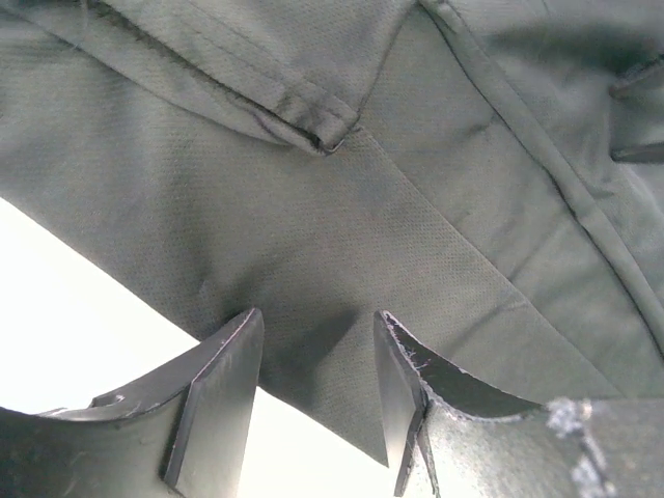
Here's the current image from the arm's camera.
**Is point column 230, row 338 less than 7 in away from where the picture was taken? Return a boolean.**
True

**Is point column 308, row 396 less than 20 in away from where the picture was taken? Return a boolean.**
True

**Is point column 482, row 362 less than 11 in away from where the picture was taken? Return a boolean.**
True

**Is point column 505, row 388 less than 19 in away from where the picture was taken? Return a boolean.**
True

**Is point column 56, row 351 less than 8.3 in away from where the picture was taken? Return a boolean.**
True

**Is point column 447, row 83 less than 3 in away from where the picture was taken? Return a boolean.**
False

